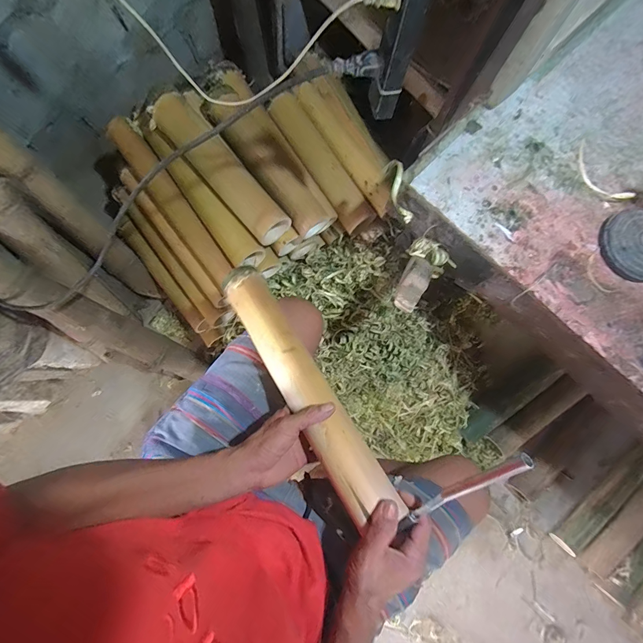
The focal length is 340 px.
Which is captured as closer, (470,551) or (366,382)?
(366,382)

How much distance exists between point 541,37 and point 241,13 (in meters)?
0.824

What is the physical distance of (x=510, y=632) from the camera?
873 millimetres

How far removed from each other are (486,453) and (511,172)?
745 millimetres

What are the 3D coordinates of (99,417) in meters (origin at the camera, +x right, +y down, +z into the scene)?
(-0.582, 0.253, 0.882)

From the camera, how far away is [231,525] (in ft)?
1.292

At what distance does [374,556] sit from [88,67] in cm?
118.0

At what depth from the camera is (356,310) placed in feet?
2.419

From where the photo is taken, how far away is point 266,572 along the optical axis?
37.7 cm

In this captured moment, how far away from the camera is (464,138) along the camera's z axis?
0.529 metres

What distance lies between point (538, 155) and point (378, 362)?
0.484 meters

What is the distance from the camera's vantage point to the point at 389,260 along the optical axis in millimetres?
731

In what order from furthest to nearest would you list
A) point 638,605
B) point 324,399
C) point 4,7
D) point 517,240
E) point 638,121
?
point 638,605, point 4,7, point 638,121, point 517,240, point 324,399

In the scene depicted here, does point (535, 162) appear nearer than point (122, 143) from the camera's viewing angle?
Yes

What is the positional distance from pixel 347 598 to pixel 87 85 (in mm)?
1198

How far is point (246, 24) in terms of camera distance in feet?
3.034

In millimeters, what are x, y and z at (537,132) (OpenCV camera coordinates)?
(343, -301, 534)

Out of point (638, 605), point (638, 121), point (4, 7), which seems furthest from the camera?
point (638, 605)

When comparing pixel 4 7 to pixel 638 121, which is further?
pixel 4 7

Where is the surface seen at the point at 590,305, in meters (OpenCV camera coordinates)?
(0.383, -0.023, 0.479)

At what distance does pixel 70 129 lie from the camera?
2.904 ft

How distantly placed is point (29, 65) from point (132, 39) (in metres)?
0.254

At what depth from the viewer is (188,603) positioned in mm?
241
